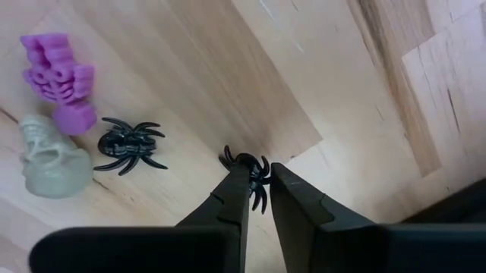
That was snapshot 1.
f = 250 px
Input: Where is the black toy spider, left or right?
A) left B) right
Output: A) left
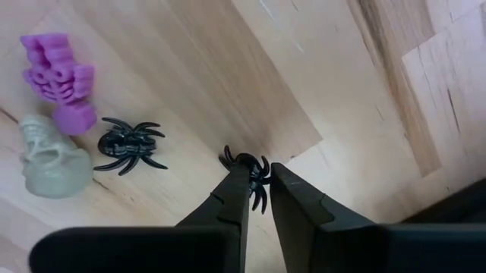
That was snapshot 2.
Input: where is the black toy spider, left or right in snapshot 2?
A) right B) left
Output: B) left
